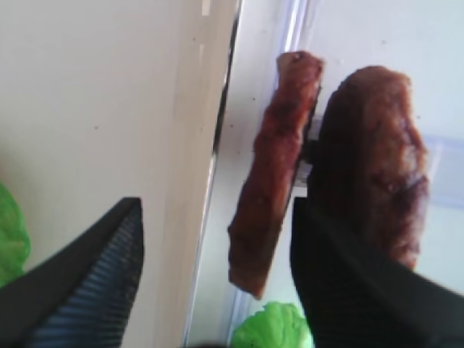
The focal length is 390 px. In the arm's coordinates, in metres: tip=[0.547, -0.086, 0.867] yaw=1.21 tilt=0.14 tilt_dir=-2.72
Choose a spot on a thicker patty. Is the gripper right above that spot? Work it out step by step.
Thicker patty: at (376, 163)
Where the gripper would land: (231, 150)
Gap right in the image: about 0.043 m
Gap up in the image: about 0.024 m, after correcting for the viewing angle (in raw pixels, the point is below the landing spot)
Image right, in the arm's axes = (cos(yaw), sin(yaw)) = (cos(1.21), sin(1.21)) = (0.353, 0.936)
Image up, in the arm's axes = (-sin(yaw), cos(yaw)) = (-0.936, 0.353)
Move = gap right * image right + gap up * image up = 0.043 * (0.353, 0.936) + 0.024 * (-0.936, 0.353) = (-0.007, 0.049) m
New position = tip + move = (0.547, -0.086) + (-0.007, 0.049) = (0.540, -0.037) m
Length of the move = sqrt((-0.007)^2 + 0.049^2) = 0.049 m
Lined up (within 0.02 m)? 0.049 >= 0.02, so no
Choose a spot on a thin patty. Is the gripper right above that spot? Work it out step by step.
Thin patty: at (273, 168)
Where the gripper would land: (231, 150)
Gap right in the image: about 0.017 m
Gap up in the image: about 0.021 m, after correcting for the viewing angle (in raw pixels, the point is below the landing spot)
Image right, in the arm's axes = (cos(yaw), sin(yaw)) = (cos(1.21), sin(1.21)) = (0.353, 0.936)
Image up, in the arm's axes = (-sin(yaw), cos(yaw)) = (-0.936, 0.353)
Move = gap right * image right + gap up * image up = 0.017 * (0.353, 0.936) + 0.021 * (-0.936, 0.353) = (-0.014, 0.023) m
New position = tip + move = (0.547, -0.086) + (-0.014, 0.023) = (0.533, -0.063) m
Length of the move = sqrt((-0.014)^2 + 0.023^2) = 0.027 m
Lined up (within 0.02 m)? 0.027 >= 0.02, so no
